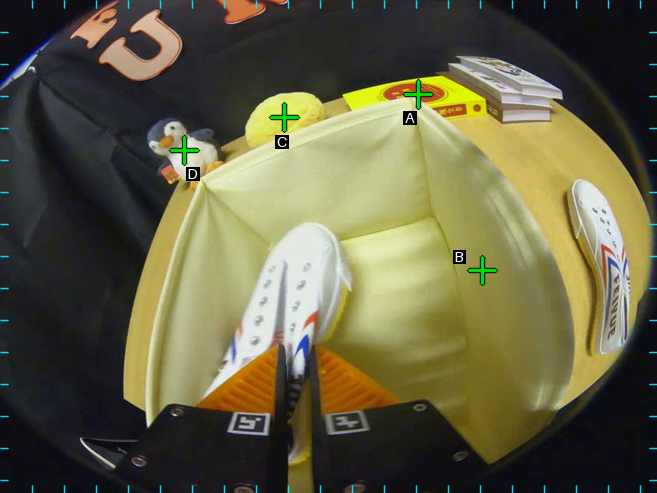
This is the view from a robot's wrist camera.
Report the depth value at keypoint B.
12.2 centimeters

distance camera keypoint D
46.7 centimeters

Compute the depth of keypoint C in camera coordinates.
36.7 centimeters

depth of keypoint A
37.0 centimeters

